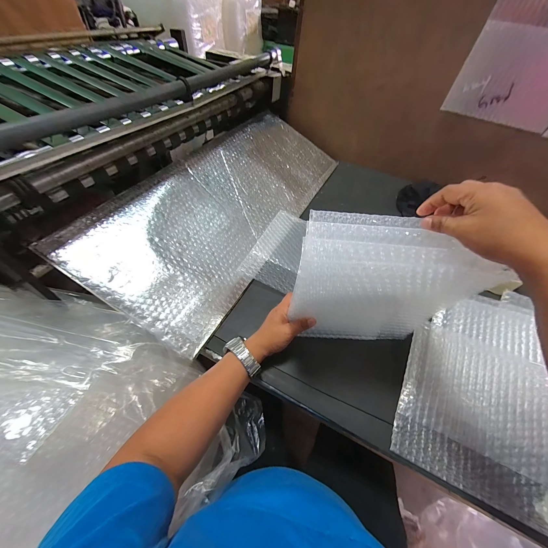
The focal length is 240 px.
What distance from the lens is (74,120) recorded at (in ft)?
1.388

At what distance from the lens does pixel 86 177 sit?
0.446 m

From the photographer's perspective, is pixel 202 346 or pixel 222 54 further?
pixel 222 54

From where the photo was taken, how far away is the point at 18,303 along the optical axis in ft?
1.236

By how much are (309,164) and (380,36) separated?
0.357 m

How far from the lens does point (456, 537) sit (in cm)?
60.7

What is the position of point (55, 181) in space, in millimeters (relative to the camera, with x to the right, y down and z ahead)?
(-345, -145, 377)

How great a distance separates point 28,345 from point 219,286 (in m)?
0.293

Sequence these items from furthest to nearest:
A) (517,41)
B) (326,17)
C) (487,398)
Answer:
1. (326,17)
2. (517,41)
3. (487,398)

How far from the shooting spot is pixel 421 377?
40.0cm

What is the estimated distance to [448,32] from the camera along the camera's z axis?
0.580m

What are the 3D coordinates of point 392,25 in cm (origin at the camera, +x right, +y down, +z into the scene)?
(30.7, -64.3, 61.9)

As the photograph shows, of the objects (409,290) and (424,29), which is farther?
(424,29)

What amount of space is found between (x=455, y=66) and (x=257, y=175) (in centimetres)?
57.1

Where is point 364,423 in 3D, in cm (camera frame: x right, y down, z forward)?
(14.1, 23.5, 37.5)

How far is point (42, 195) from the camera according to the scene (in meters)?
0.388

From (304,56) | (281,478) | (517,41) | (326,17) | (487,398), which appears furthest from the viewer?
(304,56)

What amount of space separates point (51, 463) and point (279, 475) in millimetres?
300

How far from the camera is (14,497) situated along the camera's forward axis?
28.2 cm

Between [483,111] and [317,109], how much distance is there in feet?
1.521

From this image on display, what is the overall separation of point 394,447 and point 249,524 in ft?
0.758

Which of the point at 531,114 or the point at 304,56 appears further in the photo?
the point at 304,56

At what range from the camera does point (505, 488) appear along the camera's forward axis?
328mm
